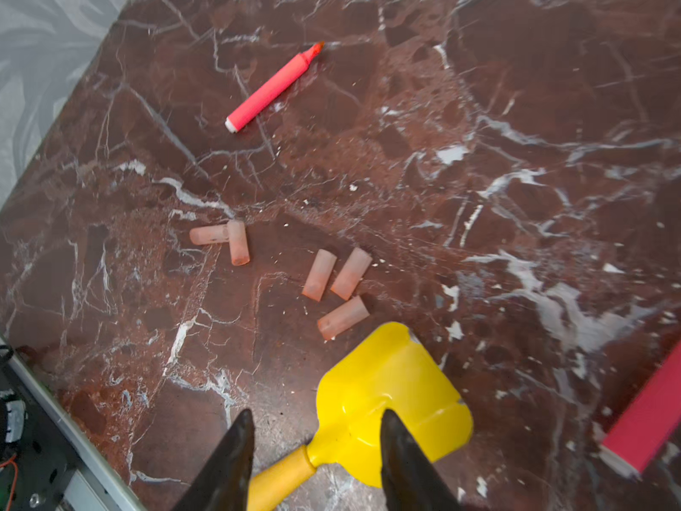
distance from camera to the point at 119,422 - 23.7cm
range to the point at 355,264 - 21.4cm
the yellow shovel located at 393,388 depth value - 18.3cm
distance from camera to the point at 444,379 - 17.3cm
